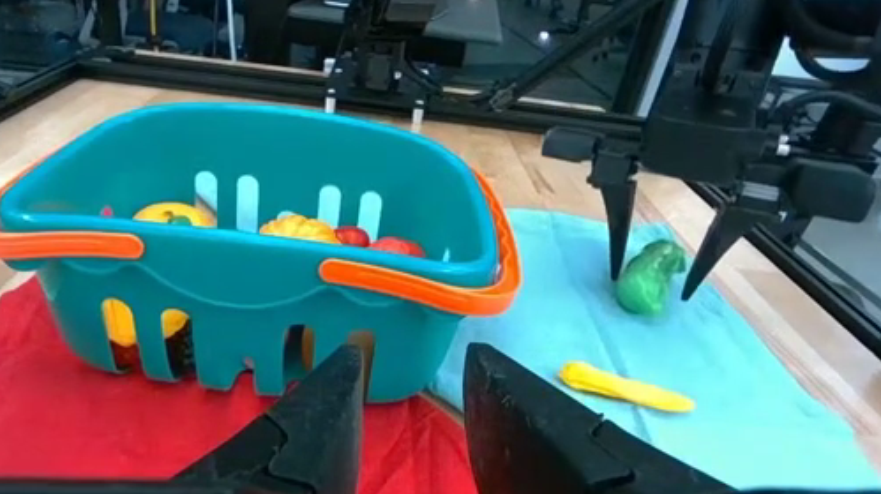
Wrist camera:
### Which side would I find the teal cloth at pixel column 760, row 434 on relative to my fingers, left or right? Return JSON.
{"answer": "right"}

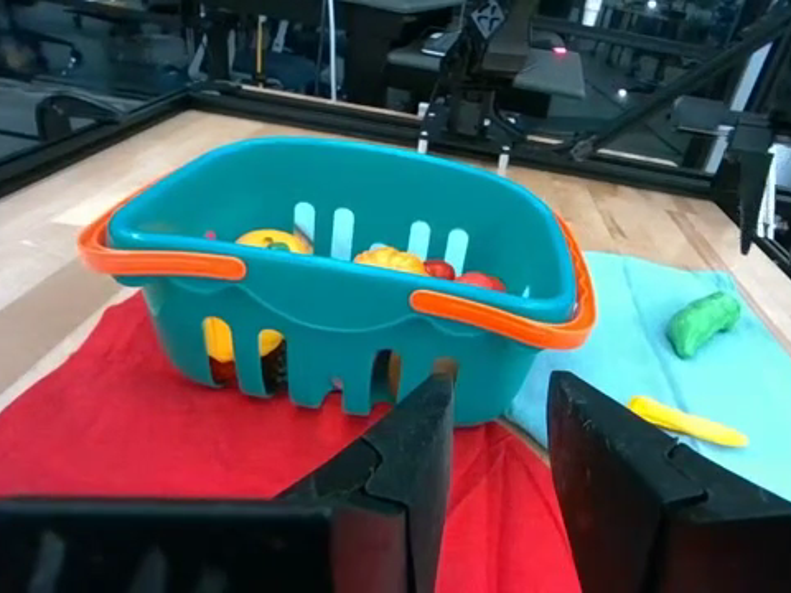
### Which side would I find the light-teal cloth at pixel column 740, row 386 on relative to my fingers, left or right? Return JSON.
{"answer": "right"}

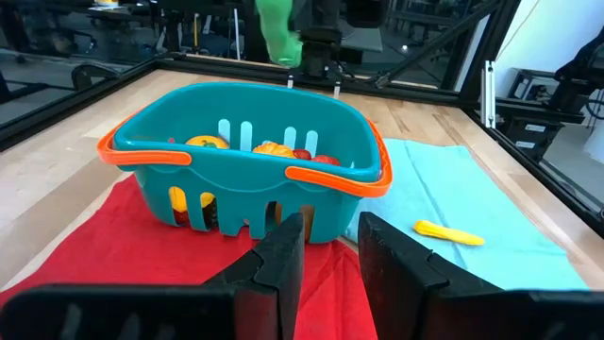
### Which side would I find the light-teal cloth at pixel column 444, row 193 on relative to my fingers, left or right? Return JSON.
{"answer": "right"}

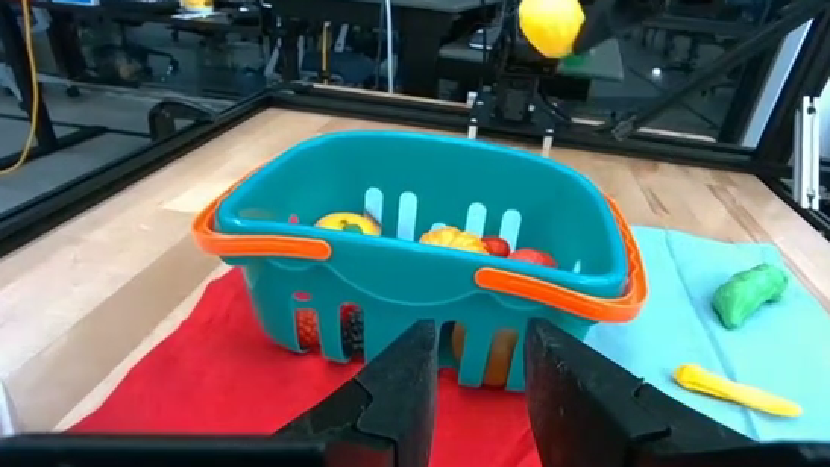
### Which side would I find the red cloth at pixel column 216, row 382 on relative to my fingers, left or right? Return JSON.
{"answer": "left"}

